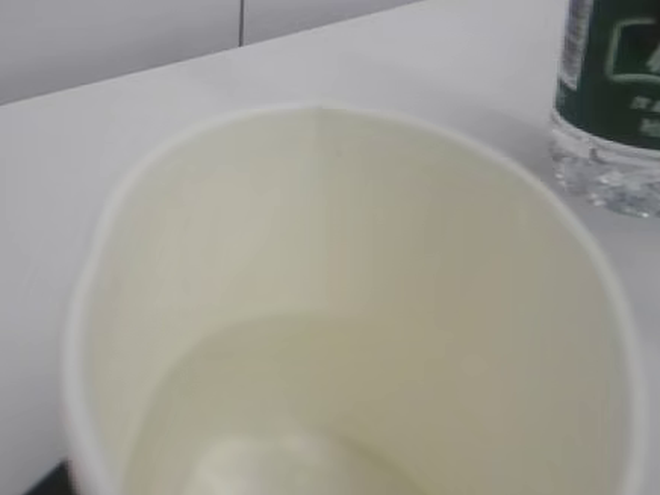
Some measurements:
the cup at (345, 368) camera distance - 15.4cm
more distant of the spot at pixel (232, 270) / the spot at pixel (380, 71) - the spot at pixel (380, 71)
viewer distance to the spot at pixel (339, 135) - 12.1cm
the spot at pixel (100, 49) depth - 36.9cm
the spot at pixel (473, 61) depth from viewpoint - 45.0cm
distance the cup at (345, 368) to the spot at pixel (232, 270) - 3.7cm
